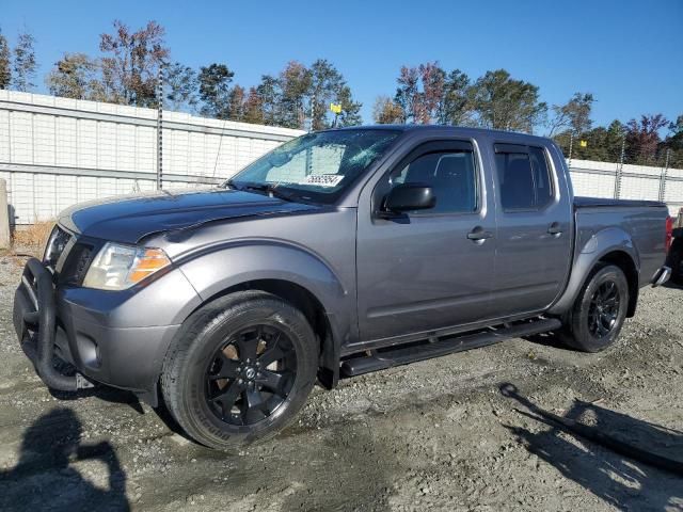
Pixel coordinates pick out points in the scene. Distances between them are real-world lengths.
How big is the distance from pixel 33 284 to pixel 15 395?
85cm

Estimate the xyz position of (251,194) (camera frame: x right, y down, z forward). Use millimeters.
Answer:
(-590, -401, 3547)

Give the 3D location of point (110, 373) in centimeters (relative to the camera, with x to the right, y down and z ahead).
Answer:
(-112, 57, 262)

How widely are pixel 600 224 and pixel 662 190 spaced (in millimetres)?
18296

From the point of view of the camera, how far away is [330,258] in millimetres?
3164

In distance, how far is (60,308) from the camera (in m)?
2.78

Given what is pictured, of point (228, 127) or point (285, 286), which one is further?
point (228, 127)

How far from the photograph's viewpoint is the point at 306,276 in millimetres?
3025

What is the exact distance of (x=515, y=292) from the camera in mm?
4215

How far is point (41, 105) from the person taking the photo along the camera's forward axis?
918cm

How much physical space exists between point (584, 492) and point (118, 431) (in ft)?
8.20

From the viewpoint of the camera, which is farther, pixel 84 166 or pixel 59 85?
pixel 59 85

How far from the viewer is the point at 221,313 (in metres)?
2.79

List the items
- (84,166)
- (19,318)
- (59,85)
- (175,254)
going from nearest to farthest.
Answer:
(175,254) → (19,318) → (84,166) → (59,85)

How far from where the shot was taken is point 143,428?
313 cm

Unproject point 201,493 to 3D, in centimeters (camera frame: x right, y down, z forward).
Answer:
(-66, 112, 255)

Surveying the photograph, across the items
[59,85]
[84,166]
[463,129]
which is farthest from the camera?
[59,85]

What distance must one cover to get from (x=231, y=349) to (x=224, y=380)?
0.64ft

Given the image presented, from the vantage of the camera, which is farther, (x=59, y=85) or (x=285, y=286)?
(x=59, y=85)

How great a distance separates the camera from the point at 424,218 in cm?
358

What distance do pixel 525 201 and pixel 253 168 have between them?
2.19m

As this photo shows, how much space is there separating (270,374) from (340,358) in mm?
653

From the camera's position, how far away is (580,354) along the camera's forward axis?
4.97 m
